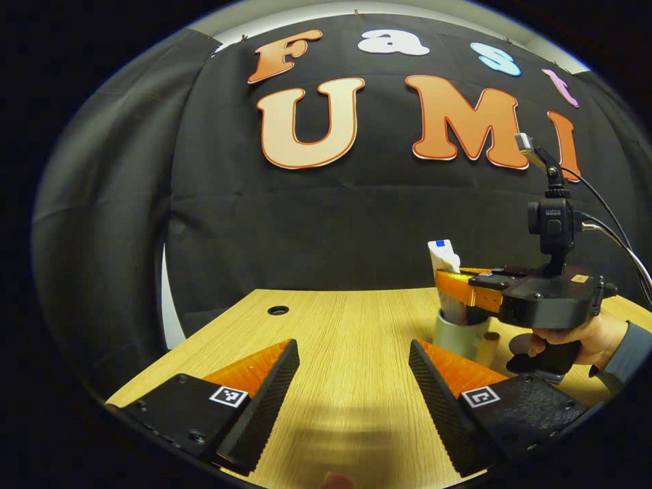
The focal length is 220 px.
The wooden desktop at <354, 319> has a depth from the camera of 18.9 in.
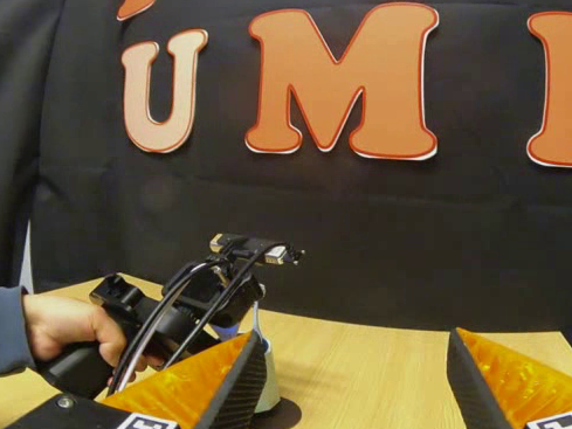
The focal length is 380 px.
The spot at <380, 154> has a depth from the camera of 23.3 in.
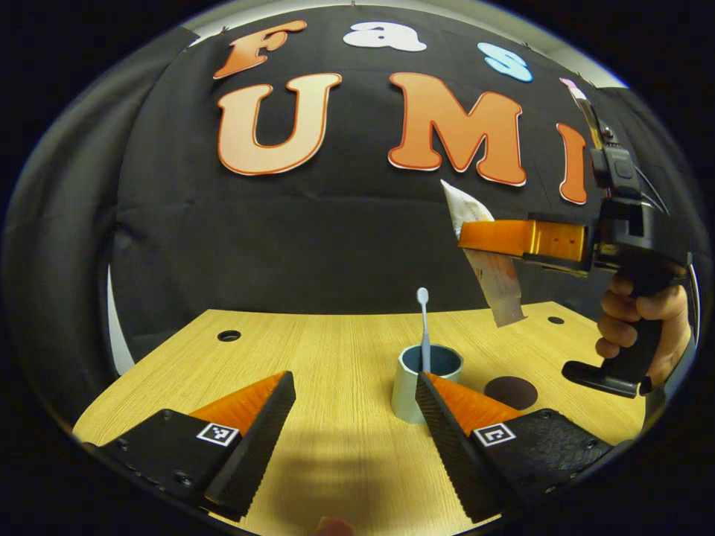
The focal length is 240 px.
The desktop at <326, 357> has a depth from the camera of 17.3 in.
